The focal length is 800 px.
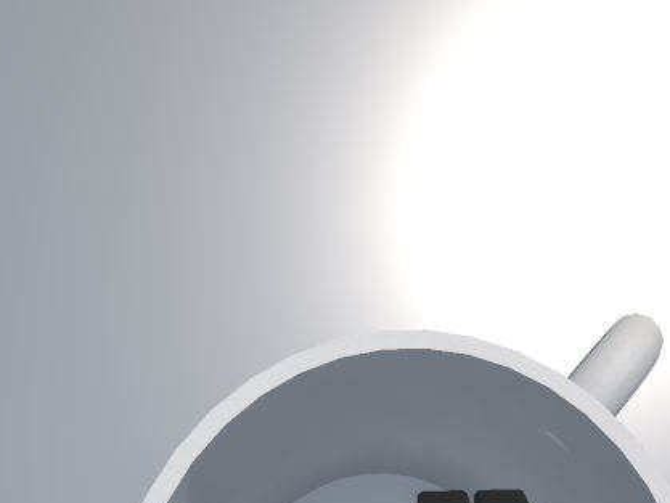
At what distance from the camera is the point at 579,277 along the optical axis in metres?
0.24

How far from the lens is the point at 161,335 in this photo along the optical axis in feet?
0.75

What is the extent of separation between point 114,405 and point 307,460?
72mm

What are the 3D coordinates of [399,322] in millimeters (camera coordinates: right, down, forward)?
(19, 21, 231)

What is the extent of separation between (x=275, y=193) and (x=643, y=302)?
0.12m

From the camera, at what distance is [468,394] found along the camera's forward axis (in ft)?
0.45

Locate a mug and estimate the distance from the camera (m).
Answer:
(359,463), 0.195 m

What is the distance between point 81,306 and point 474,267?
0.376 ft

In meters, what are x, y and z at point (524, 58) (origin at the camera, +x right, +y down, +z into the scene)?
(0.066, -0.067, 0.274)

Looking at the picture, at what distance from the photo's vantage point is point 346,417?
0.15 metres

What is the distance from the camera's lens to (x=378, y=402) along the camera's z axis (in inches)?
5.76

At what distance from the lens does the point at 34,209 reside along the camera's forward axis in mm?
247

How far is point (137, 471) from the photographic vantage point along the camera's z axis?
0.700 feet

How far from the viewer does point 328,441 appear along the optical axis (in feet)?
0.54
